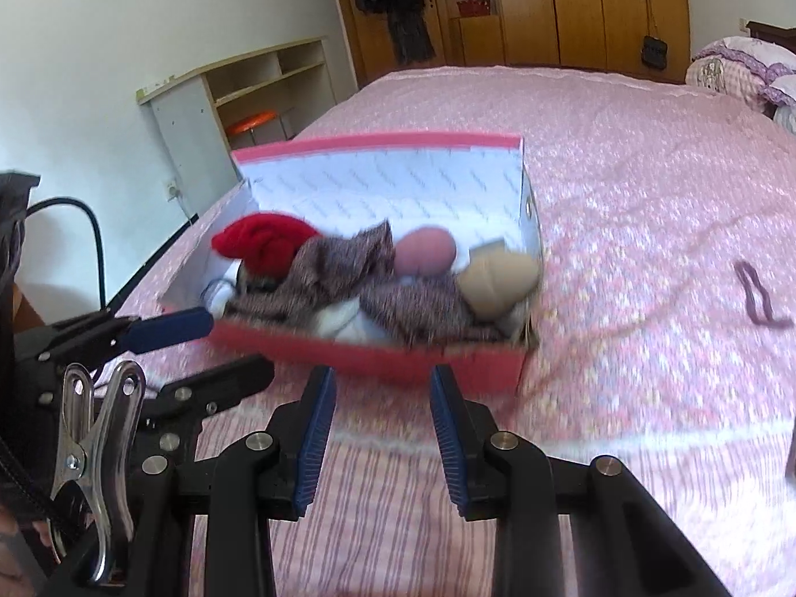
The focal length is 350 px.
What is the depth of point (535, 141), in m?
0.454
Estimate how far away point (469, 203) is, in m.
0.288
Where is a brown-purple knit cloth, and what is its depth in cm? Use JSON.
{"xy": [350, 266], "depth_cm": 24.0}
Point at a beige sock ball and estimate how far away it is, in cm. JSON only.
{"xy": [497, 280], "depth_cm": 18.0}
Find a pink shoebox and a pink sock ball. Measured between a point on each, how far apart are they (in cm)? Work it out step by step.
Pink shoebox: at (373, 358), depth ≈ 19.0 cm
Pink sock ball: at (425, 251), depth ≈ 23.9 cm
Gap in the image plane ≈ 7.1 cm
Depth gap = 23.9 − 19.0 = 4.9 cm
Distance = √(gap in the image plane² + depth gap²) = √(7.1² + 4.9²) = 8.6 cm
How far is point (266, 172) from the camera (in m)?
0.321
